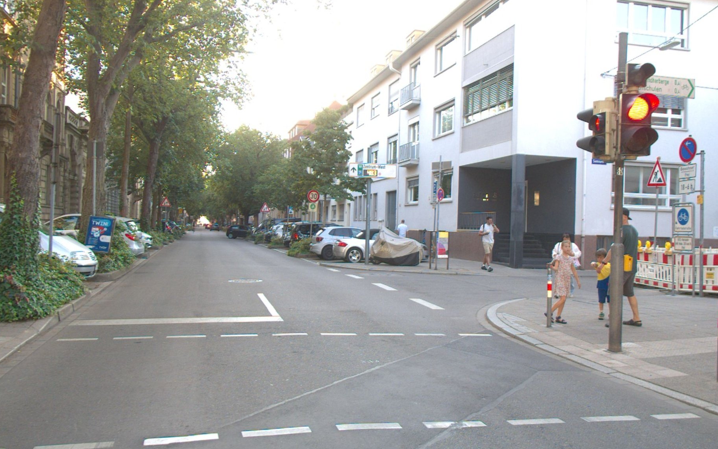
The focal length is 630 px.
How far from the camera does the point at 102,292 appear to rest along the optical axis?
524 inches

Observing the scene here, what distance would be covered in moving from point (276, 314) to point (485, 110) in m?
18.8

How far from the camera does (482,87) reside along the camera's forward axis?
27001mm

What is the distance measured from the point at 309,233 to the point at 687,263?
69.9 ft

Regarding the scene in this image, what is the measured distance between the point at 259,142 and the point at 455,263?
43505mm

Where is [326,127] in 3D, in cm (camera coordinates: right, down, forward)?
(-160, -449, 3081)

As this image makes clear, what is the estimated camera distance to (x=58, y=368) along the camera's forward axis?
6.64 metres

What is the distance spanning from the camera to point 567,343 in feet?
28.3

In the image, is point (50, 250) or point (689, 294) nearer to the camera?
point (50, 250)

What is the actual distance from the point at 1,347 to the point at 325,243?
67.5 ft

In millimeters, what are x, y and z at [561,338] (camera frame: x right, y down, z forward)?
(2847, 1532, 8917)

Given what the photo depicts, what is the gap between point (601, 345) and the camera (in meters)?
8.51

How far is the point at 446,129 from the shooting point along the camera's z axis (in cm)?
3100

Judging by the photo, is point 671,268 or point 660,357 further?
point 671,268

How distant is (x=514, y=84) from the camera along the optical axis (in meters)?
23.8

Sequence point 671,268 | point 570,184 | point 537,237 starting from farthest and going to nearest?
point 537,237 → point 570,184 → point 671,268

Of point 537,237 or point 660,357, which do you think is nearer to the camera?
point 660,357

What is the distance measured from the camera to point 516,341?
8.79 meters

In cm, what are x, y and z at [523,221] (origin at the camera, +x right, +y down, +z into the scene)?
(609, -11, 2340)

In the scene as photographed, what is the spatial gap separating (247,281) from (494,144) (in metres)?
13.5

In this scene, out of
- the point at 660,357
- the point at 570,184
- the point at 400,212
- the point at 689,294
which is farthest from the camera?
the point at 400,212

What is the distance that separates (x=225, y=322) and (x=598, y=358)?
5.25 m

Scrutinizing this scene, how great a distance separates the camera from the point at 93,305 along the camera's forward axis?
11.4 metres
